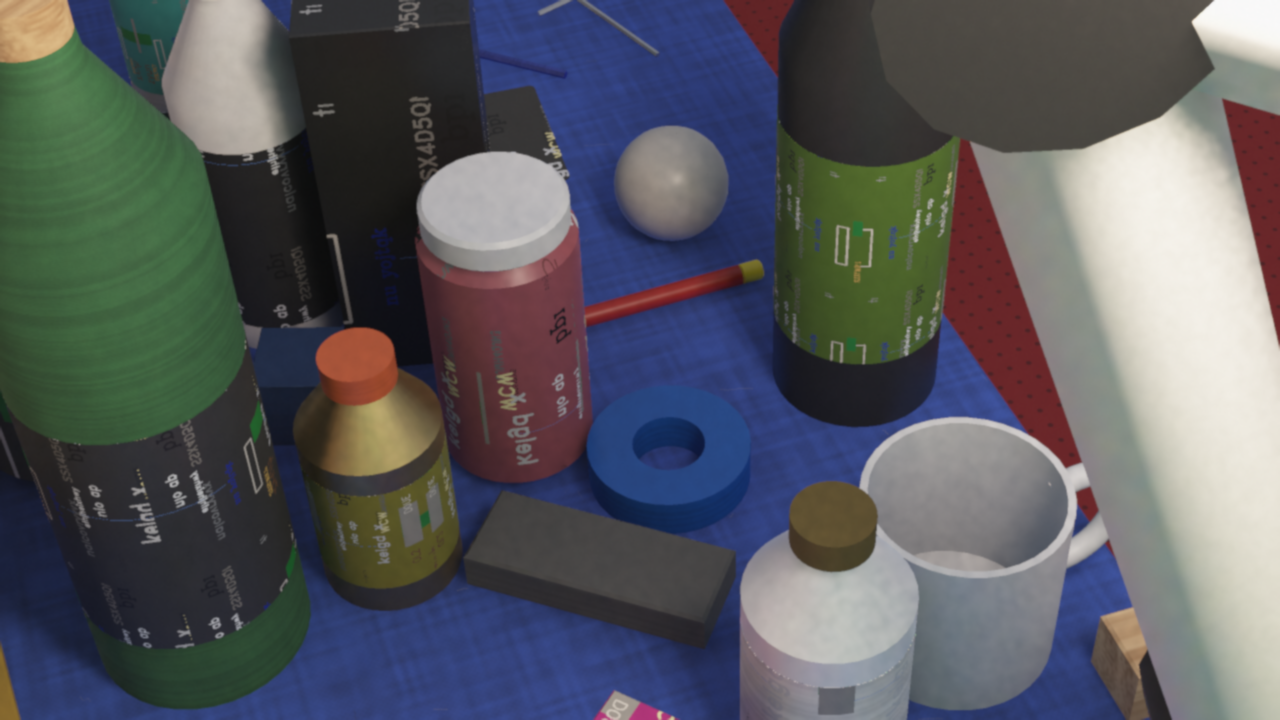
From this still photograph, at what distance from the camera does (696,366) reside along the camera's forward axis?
2.990 feet

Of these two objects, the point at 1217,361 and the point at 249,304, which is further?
the point at 249,304

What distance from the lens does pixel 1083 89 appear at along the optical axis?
1.206 feet

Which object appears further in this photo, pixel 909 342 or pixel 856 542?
pixel 909 342

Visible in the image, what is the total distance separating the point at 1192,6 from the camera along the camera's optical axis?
1.165 feet

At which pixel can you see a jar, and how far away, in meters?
(505, 315), 0.785 meters

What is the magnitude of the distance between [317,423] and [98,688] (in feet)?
0.482

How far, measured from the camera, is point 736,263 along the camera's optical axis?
3.158ft

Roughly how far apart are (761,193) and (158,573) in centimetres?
40.4

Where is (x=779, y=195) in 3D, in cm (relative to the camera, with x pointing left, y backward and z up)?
(-5.9, -82.2, 7.0)

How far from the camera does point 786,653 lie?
0.671 m

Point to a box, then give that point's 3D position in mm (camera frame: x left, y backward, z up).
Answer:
(385, 141), at (108, -825, 93)

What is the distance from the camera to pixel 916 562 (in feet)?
2.351

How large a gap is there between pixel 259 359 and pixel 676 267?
215 mm

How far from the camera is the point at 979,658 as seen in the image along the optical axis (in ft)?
2.442

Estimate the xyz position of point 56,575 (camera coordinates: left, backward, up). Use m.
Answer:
(0.250, -0.833, -0.092)

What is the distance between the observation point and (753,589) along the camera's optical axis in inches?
26.94

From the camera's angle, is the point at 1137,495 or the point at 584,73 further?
the point at 584,73

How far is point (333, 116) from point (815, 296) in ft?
0.714
